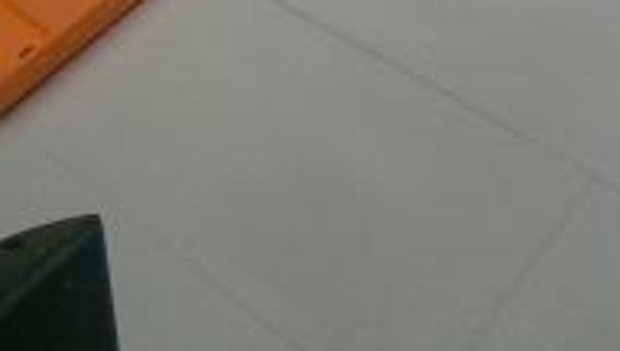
more distant: the surface at x=569, y=11 or the surface at x=537, y=248 - The surface at x=569, y=11.
the surface at x=303, y=316 depth estimate - 201 mm.
sensor-to-surface at x=355, y=238 distance - 209 mm.
